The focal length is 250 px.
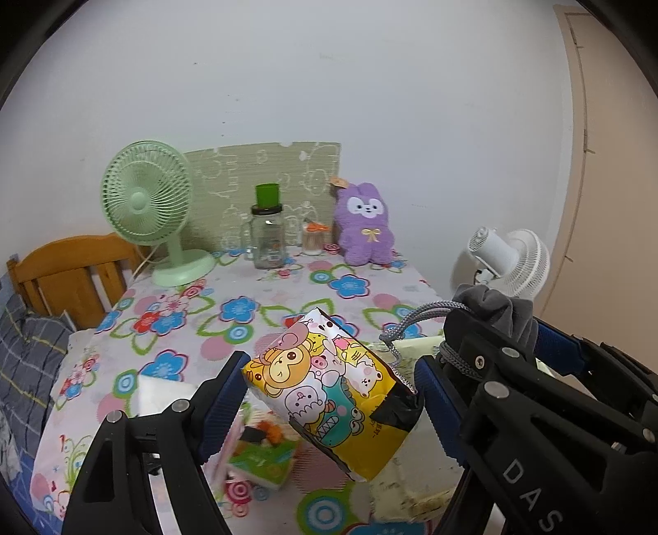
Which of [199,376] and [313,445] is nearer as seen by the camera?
[313,445]

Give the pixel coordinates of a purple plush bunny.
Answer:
[364,224]

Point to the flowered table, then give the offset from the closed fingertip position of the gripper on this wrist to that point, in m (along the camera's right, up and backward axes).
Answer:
(262, 289), offset (-0.136, 0.032, -0.359)

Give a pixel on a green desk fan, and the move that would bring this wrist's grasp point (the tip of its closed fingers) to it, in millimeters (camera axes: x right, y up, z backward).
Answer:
[151, 214], offset (-334, 172, -239)

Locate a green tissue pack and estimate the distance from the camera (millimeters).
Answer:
[262, 457], 188 millimeters

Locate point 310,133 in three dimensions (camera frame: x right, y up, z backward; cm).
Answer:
(-5.4, 38.9, -55.2)

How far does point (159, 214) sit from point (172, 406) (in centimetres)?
44.7

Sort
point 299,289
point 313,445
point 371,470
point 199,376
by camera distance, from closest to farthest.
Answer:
point 371,470, point 313,445, point 199,376, point 299,289

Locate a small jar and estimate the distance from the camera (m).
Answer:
(314, 241), 0.618 m

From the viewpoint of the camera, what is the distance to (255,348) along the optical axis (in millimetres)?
350

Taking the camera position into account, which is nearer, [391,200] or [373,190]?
[373,190]

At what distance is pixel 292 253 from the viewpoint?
64.4 cm

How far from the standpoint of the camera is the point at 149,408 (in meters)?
0.179

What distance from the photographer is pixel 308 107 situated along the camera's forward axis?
0.514m

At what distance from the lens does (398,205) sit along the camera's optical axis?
693 mm

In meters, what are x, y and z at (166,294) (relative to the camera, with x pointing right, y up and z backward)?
(-0.353, -0.014, -0.460)

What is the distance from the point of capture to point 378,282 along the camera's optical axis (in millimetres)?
528

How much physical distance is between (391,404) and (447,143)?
2.539 feet

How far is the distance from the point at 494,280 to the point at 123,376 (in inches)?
36.95

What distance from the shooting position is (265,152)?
557mm

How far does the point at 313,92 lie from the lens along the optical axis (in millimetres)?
493

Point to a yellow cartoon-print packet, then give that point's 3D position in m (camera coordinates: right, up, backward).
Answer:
[330, 386], at (-0.001, -0.039, -0.096)

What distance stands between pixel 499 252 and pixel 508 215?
0.959ft
